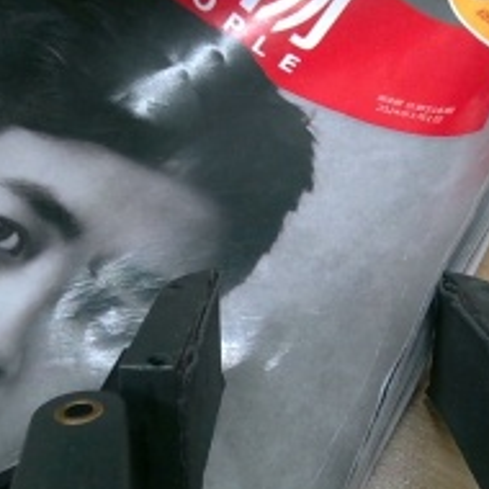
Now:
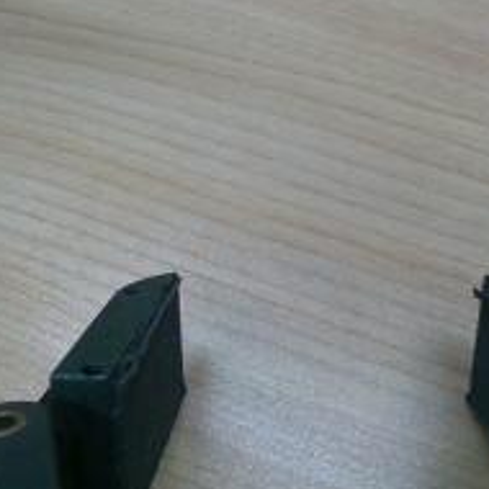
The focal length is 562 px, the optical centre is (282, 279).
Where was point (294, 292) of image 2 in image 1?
out of view
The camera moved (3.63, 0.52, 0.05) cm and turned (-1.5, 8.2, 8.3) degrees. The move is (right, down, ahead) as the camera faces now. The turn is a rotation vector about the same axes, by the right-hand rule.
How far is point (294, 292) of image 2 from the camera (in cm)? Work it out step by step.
Same point in image 1: out of view, so can't triangulate
Depth ≈ 11.8 cm
